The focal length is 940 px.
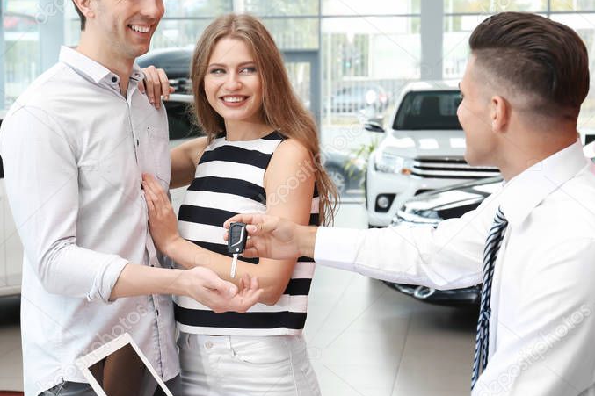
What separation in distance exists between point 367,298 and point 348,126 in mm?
7936

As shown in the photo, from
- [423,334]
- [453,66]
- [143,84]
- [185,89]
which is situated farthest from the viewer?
[453,66]

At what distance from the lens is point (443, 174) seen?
27.4 feet

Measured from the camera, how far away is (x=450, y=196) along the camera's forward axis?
6.69m

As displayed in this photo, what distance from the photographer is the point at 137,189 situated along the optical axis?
2.23 m

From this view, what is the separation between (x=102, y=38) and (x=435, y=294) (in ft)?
15.5

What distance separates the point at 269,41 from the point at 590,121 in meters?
13.8

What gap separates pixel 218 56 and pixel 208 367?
81cm

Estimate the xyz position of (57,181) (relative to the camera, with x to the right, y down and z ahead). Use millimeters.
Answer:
(-524, -37, 2027)

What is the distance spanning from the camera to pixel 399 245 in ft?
7.53

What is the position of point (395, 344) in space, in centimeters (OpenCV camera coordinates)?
(66, 100, 636)

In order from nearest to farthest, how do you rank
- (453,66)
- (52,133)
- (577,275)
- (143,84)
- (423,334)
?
1. (577,275)
2. (52,133)
3. (143,84)
4. (423,334)
5. (453,66)

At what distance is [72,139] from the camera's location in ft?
6.93

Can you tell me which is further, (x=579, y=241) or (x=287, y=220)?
(x=287, y=220)

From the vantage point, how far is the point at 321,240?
89.9 inches

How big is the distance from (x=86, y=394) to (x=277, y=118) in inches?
34.2

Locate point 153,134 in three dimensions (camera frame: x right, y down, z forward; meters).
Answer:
(-0.37, -0.16, 2.36)

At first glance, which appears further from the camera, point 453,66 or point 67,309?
point 453,66

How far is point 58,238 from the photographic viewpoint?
2.02 metres

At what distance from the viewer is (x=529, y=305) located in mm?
1642

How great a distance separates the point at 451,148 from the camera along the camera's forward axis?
332 inches

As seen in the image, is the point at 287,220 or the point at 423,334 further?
the point at 423,334

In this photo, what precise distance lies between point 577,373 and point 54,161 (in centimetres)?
116
